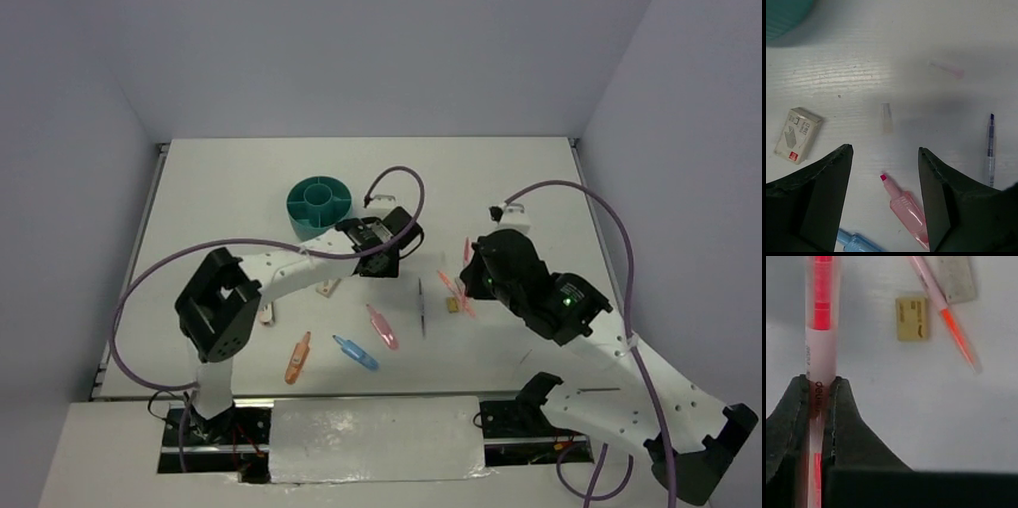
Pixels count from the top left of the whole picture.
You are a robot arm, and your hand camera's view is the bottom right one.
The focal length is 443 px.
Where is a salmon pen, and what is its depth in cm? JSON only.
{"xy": [930, 285], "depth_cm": 32.8}
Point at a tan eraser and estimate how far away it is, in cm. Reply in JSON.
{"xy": [911, 318], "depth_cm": 32.7}
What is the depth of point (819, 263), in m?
0.128
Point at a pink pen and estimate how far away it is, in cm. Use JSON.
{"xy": [822, 280], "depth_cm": 12.8}
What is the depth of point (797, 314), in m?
0.361
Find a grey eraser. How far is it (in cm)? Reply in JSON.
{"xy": [955, 264], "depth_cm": 31.9}
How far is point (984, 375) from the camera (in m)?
0.324
